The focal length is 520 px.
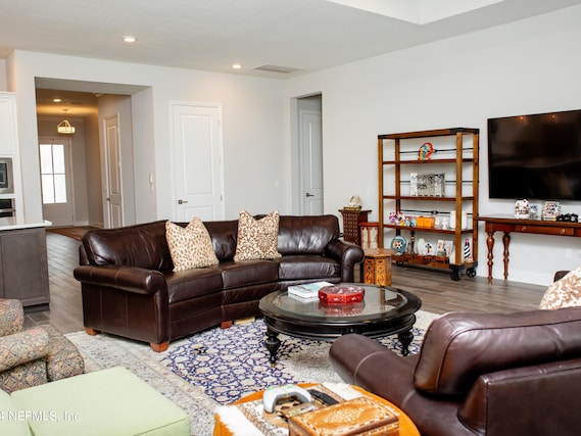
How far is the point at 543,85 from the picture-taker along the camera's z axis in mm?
5282

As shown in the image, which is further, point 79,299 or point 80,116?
point 80,116

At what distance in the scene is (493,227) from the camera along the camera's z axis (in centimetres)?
545

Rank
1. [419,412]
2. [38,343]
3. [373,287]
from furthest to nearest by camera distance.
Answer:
[373,287]
[38,343]
[419,412]

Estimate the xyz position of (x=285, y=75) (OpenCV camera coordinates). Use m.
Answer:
(-0.08, -2.27, 8.20)

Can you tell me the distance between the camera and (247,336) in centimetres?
399

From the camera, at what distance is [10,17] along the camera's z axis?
4953 mm

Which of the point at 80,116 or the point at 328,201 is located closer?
the point at 328,201

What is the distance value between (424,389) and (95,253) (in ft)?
10.3

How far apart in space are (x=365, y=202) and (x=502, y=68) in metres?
2.60

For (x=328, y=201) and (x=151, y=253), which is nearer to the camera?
(x=151, y=253)

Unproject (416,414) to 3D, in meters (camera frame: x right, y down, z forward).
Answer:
(0.40, 0.62, 1.62)

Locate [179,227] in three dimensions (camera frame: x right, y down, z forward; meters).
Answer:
(-0.97, 0.08, 4.49)

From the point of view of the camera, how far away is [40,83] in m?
6.80

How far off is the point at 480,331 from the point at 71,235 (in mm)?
10994

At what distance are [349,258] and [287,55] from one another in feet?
11.0

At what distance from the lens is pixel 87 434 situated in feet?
5.21

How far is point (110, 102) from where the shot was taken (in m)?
8.86

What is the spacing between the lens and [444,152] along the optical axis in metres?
6.30

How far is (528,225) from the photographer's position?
16.7 ft

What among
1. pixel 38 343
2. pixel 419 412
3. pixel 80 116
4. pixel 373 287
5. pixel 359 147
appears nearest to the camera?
pixel 419 412

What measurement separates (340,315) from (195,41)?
4.18 meters

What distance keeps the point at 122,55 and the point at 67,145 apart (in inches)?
289
